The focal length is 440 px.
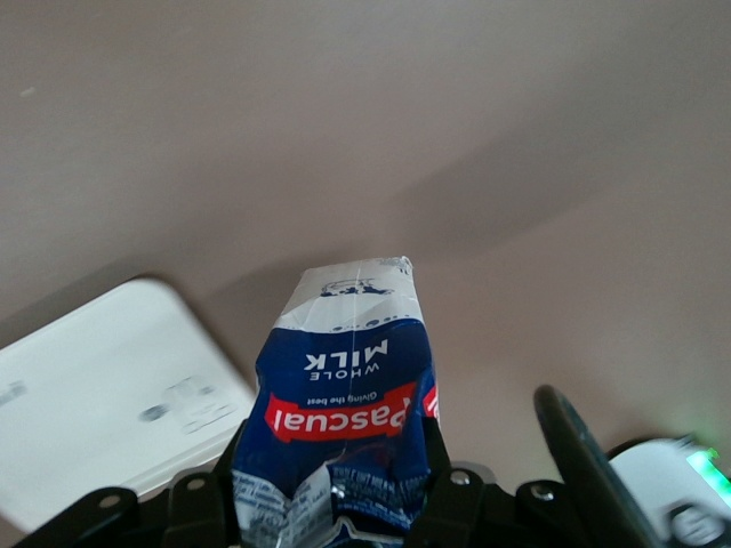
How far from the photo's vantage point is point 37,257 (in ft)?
1.29

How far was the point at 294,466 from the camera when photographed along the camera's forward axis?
115mm

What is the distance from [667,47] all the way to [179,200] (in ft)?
1.52

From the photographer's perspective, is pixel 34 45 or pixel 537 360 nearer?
pixel 34 45

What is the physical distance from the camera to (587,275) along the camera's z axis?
18.95 inches

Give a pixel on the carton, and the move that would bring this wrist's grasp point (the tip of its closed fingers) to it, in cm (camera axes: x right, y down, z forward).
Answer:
(348, 411), offset (0.5, -2.0, -3.3)

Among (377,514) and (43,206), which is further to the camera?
(43,206)

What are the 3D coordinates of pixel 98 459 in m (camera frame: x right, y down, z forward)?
(-0.292, 0.200, 0.475)

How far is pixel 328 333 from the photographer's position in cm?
17.3

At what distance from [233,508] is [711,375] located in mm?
658

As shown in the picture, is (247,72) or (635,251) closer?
(247,72)

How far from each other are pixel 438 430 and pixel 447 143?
0.32 meters

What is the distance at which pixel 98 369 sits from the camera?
43.4 centimetres

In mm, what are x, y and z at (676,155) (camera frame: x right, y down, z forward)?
(312, -121, 442)

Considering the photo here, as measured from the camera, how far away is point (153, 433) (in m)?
0.47

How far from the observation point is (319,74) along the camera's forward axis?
0.37m

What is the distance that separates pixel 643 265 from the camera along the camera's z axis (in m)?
0.49

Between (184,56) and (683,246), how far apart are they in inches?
21.00
